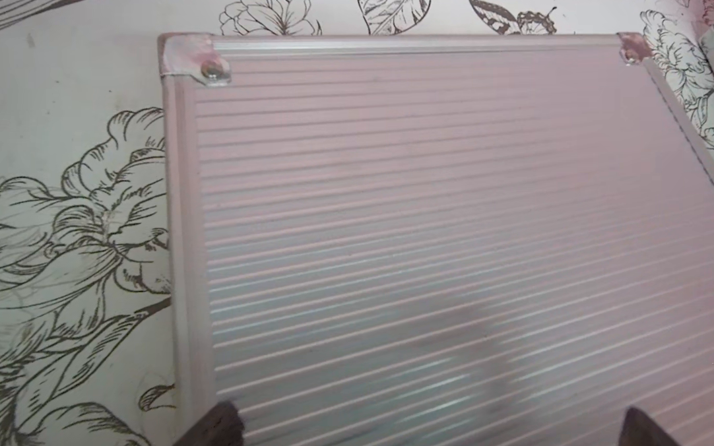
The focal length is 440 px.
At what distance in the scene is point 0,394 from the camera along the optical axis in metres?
0.162

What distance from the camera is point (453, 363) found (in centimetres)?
11.6

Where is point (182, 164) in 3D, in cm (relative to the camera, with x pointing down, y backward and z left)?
(-1.6, -13.1, 4.6)

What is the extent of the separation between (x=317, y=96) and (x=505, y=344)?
0.300 feet

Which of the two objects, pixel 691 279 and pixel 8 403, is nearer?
pixel 691 279

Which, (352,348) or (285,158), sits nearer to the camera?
(352,348)

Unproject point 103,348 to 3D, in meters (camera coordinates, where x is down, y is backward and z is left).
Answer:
(0.038, -0.170, 0.082)

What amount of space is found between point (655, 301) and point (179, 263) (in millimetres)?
142

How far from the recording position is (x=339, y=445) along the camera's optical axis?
0.108m

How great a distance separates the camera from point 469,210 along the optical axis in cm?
13.7

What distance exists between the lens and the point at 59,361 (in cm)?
16.7

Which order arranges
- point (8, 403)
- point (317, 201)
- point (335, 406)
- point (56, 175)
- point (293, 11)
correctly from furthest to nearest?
1. point (293, 11)
2. point (56, 175)
3. point (8, 403)
4. point (317, 201)
5. point (335, 406)

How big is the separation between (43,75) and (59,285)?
0.286 ft

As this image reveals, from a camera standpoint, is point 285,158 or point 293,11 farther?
point 293,11

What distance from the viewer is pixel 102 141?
0.197 metres

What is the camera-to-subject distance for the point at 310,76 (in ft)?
0.485

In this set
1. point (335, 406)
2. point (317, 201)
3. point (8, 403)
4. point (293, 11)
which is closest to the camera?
point (335, 406)

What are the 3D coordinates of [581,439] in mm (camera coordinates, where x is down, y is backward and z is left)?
(53, -113, -59)

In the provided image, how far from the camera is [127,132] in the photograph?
0.200m

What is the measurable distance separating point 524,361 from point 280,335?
6.5 centimetres

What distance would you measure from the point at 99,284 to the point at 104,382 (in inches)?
1.25

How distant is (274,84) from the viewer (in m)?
0.145

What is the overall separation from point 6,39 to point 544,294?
0.236 meters
